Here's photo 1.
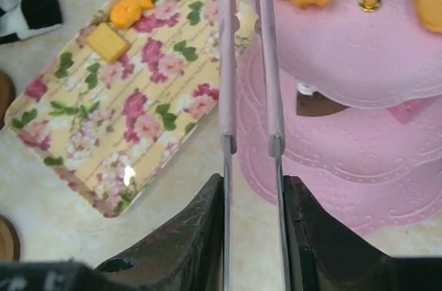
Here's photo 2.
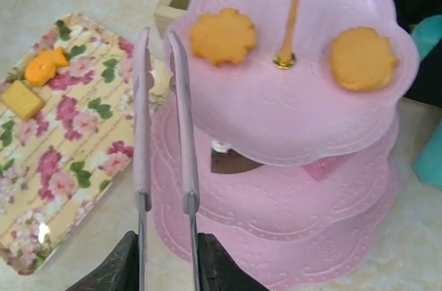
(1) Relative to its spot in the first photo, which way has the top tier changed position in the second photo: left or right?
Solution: left
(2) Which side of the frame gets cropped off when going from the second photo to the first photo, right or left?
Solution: right
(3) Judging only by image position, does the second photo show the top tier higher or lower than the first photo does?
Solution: lower
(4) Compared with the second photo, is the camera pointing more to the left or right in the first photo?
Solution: left
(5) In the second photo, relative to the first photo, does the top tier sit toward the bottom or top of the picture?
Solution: bottom
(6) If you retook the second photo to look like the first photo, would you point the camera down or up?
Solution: down
